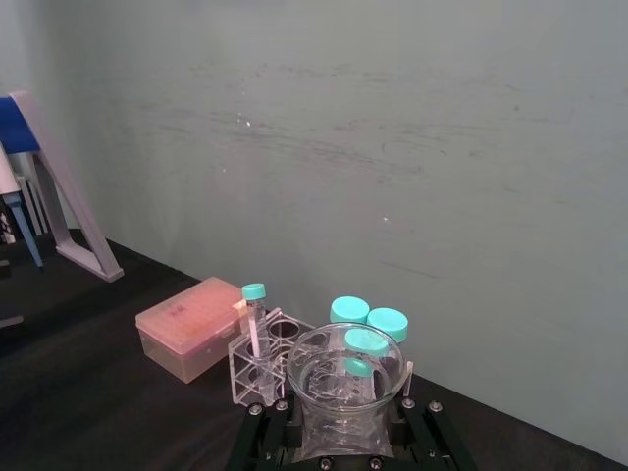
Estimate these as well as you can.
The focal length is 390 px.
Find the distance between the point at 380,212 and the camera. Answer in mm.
717 mm.
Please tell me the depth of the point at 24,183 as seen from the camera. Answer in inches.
55.6 in.
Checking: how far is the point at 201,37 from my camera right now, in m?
0.806 m.
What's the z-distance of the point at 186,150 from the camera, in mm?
957 mm.
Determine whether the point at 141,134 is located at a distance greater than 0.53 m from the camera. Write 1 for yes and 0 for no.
1
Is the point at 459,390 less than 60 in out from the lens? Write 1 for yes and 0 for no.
1
